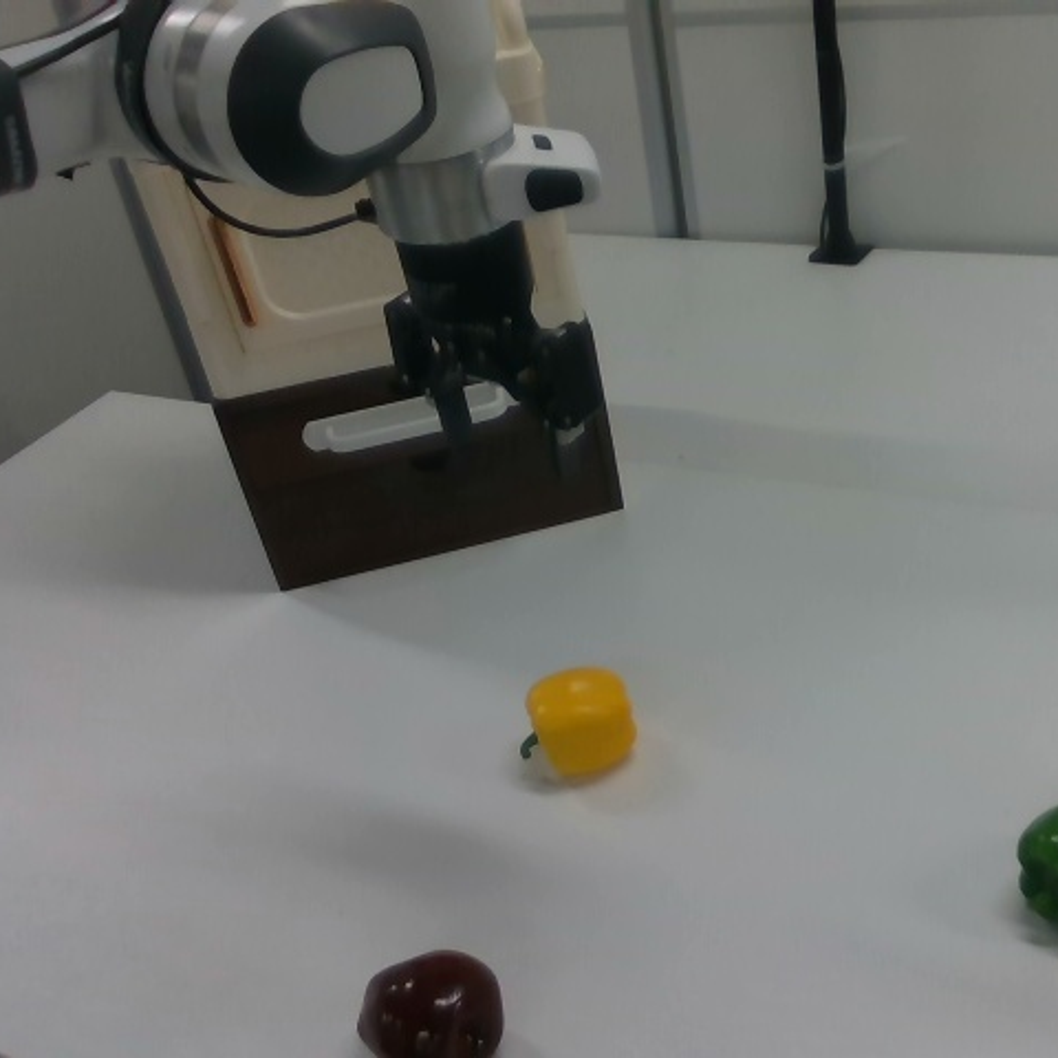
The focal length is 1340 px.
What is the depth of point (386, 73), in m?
0.653
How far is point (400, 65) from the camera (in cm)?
65.8
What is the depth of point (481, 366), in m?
0.833
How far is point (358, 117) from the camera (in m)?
0.650
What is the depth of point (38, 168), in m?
0.661
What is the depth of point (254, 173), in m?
0.650
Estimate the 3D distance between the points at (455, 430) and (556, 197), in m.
0.202
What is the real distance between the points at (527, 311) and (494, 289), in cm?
3.1
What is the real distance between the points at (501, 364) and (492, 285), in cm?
5.5
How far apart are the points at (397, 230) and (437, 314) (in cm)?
5.6
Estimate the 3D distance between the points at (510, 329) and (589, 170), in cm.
10.7
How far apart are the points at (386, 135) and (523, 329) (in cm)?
16.9
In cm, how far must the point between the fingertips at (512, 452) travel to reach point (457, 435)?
4.4
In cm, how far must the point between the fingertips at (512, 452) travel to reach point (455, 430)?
4.5
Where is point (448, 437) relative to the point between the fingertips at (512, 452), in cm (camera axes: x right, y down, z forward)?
-4.4, -1.1, 1.1
